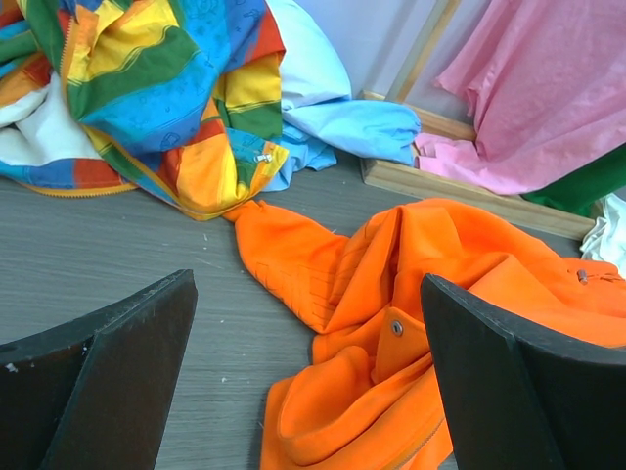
How far is the spot at pixel 535,412 away from the spot at pixel 442,253, in inches? Roughly is fine. -> 15
Estimate the camera's range to the spot at pixel 427,439. (Unit: inches) Roughly is fine. -> 11
Please tell me the depth of the spot at pixel 370,272 as seen from the camera. (Unit: inches) Roughly is fine. -> 17
